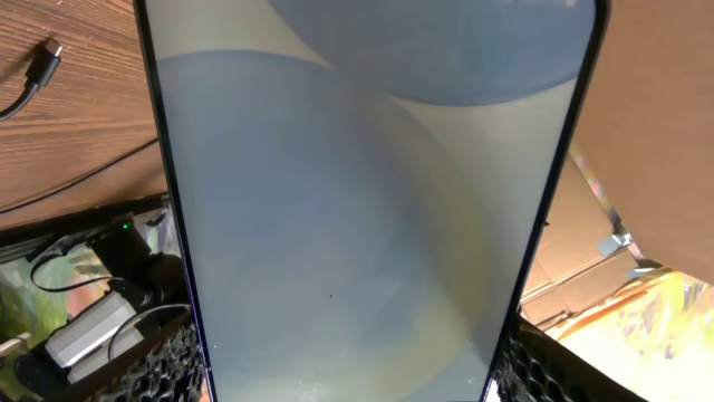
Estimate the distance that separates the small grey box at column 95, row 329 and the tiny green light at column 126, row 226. 6.4 inches
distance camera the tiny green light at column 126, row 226 20.5 inches
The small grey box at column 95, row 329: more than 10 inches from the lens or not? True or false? True
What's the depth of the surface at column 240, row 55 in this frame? 2.4 inches
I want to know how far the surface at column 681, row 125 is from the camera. 20.7 inches
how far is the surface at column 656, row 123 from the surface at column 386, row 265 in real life 27.3 inches
